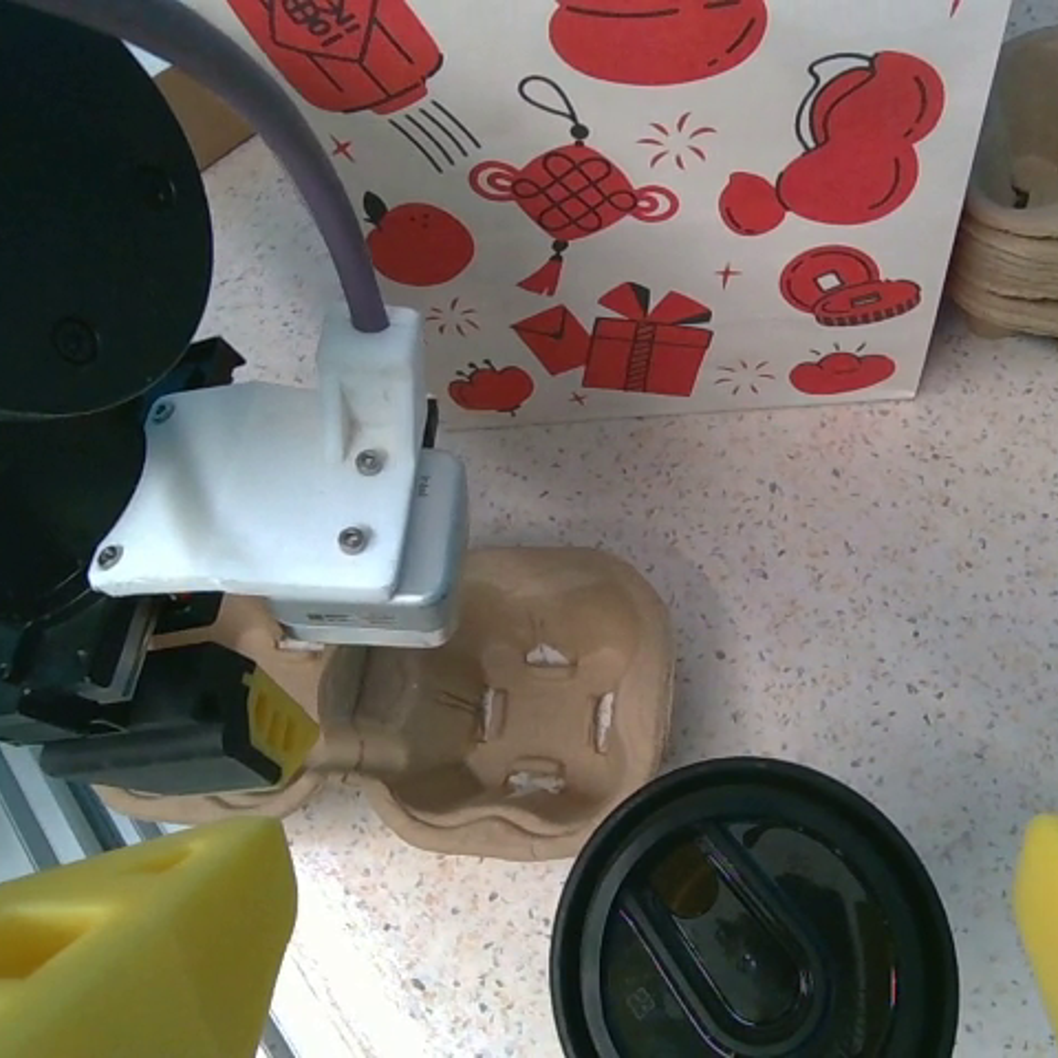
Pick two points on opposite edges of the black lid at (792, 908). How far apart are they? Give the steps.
Physical size ≈ 8.3 cm
Endpoints: (558, 908), (942, 908)
Size in the image = 942 − 558 = 384 px
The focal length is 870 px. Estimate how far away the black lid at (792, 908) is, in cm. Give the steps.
Distance = focal length × physical size / size in the image = 870 × 8.3 / 384 = 18.8 cm
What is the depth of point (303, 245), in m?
0.455
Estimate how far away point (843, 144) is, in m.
0.251
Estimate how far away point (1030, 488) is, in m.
0.340
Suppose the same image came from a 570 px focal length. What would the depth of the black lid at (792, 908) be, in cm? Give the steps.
Distance = focal length × physical size / size in the image = 570 × 8.3 / 384 = 12.3 cm
